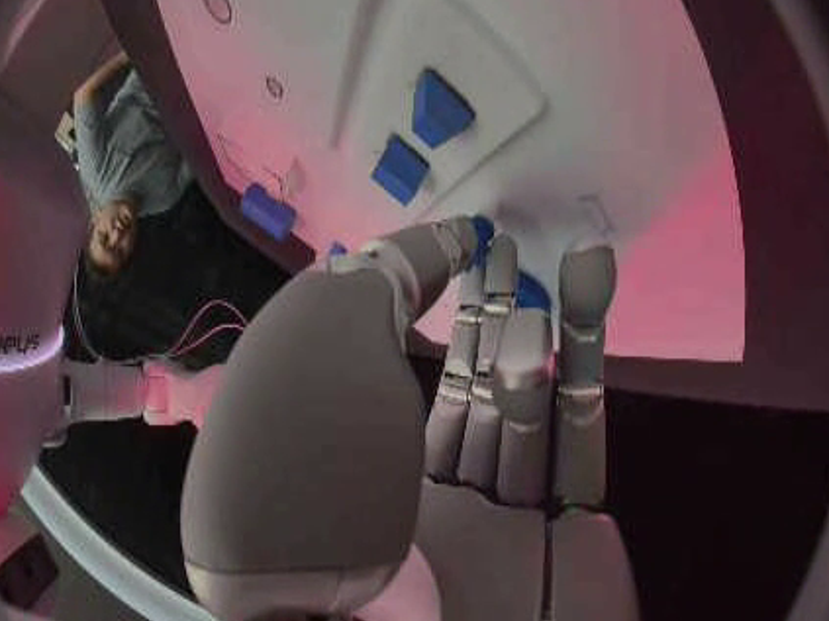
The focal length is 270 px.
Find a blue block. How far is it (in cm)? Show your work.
Location: (439, 112)
Edges: (416, 93), (458, 134)
Size in pixels = √((458 - 416)² + (134 - 93)²) = 59 px
Actual size ≈ 1.8 cm
Depth = focal length × actual size / size in pixels = 270 × 1.8 / 59 = 8.2 cm
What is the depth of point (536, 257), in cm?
13.8
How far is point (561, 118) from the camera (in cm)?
7.2
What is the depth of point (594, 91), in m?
0.058
